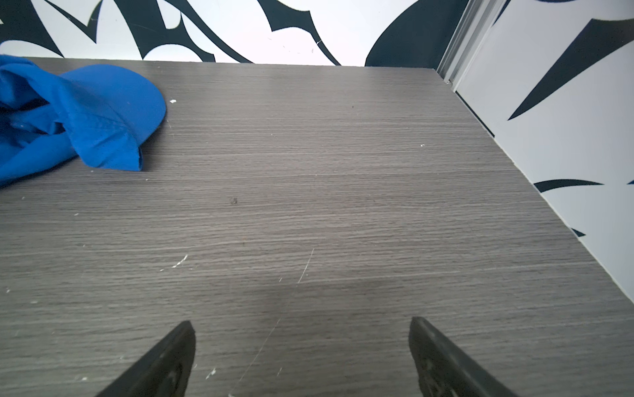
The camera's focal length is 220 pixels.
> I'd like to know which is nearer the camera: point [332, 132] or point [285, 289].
Point [285, 289] is in front.
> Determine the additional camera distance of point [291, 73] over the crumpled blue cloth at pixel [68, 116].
17.8cm more distance.
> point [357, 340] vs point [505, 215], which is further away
The farther one is point [505, 215].
